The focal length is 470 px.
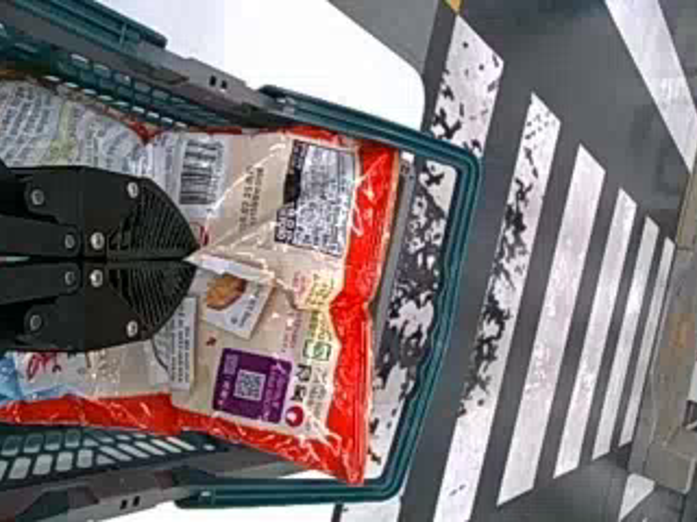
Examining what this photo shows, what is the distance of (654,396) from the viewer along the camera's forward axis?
18.076ft

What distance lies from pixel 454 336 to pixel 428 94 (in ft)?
3.502

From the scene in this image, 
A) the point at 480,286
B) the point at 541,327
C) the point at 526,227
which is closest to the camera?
the point at 480,286

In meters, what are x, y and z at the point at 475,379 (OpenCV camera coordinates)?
(0.640, 0.600, 2.397)

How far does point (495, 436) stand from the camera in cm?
267.6

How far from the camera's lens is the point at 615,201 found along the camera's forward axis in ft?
11.527

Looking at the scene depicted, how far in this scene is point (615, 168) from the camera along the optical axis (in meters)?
3.400

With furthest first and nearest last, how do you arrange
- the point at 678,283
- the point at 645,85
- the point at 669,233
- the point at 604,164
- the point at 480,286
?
the point at 678,283 → the point at 669,233 → the point at 645,85 → the point at 604,164 → the point at 480,286

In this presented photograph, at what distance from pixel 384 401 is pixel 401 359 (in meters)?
0.177

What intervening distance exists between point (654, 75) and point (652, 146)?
59.8cm

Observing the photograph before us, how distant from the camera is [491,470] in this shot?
2.708m

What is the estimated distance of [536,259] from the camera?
268.7cm

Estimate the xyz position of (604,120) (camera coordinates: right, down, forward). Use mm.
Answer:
(1660, -914, 3082)

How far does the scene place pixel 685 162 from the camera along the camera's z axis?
4.955 m

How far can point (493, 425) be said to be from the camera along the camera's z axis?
264.0 centimetres

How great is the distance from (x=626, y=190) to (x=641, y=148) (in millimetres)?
404

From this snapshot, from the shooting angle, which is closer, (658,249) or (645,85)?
(645,85)

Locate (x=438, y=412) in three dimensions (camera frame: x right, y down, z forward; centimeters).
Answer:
(41.3, 69.7, 217.9)

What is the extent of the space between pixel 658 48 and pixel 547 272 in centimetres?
228.1

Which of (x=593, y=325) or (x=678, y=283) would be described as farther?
(x=678, y=283)

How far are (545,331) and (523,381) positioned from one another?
1.155ft

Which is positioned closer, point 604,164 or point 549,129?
point 549,129

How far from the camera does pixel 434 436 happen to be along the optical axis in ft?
7.198
